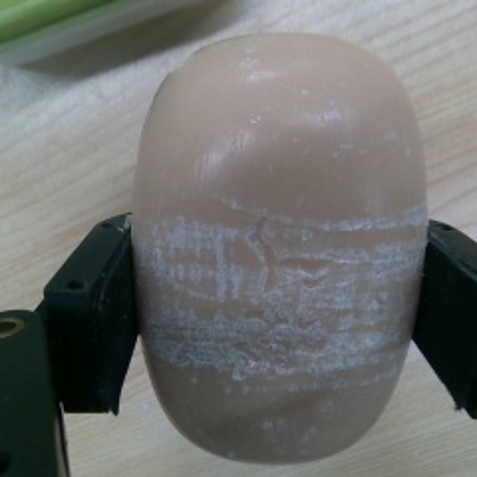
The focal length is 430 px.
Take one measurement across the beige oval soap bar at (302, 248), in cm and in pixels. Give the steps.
True size ≈ 5.4 cm
Edge pixels: (134, 248), (424, 248)
Apparent size = 424 - 134 = 290 px
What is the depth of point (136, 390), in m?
0.161
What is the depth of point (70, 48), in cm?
13.1
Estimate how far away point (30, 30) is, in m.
0.100
